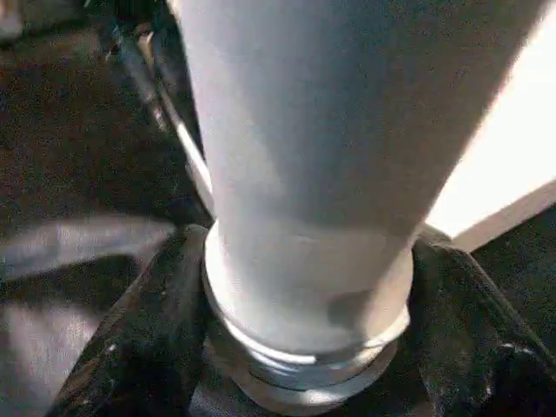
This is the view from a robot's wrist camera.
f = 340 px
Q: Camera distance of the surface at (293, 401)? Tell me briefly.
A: 9.3 centimetres or so.
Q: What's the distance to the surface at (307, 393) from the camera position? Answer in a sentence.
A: The camera is 9.3 centimetres from the surface at (307, 393).
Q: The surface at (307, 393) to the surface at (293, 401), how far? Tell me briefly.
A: About 0.5 centimetres, straight-line.
